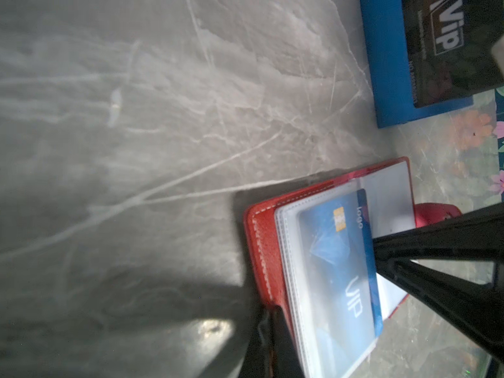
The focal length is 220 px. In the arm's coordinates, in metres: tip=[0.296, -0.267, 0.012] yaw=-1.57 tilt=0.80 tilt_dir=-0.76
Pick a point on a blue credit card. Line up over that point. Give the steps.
Blue credit card: at (334, 226)
Spot straight below the gripper: (272, 313)
Error right in the image ≈ 0.029 m
Error up in the image ≈ 0.036 m
Image right, in the arm's axes = (cos(yaw), sin(yaw)) = (cos(-1.57), sin(-1.57)) = (0.001, -1.000)
Image up, in the arm's axes = (-sin(yaw), cos(yaw)) = (1.000, 0.001)
Move = error right × image right + error up × image up = 0.029 × (0.001, -1.000) + 0.036 × (1.000, 0.001) = (0.036, -0.029) m
New position = tip + move = (0.296, -0.267) + (0.036, -0.029) = (0.332, -0.296) m
Length of the move = √(0.036² + (-0.029)²) = 0.046 m
Already lined up (within 0.02 m)? 0.046 ≥ 0.02, so no
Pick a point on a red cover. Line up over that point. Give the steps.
Red cover: at (259, 224)
Spot straight below the gripper: (272, 313)
Error right in the image ≈ -0.013 m
Error up in the image ≈ 0.038 m
Image right, in the arm's axes = (cos(yaw), sin(yaw)) = (cos(-1.57), sin(-1.57)) = (0.001, -1.000)
Image up, in the arm's axes = (-sin(yaw), cos(yaw)) = (1.000, 0.001)
Move = error right × image right + error up × image up = -0.013 × (0.001, -1.000) + 0.038 × (1.000, 0.001) = (0.038, 0.013) m
New position = tip + move = (0.296, -0.267) + (0.038, 0.013) = (0.334, -0.254) m
Length of the move = √(0.038² + 0.013²) = 0.040 m
Already lined up (within 0.02 m)? 0.040 ≥ 0.02, so no
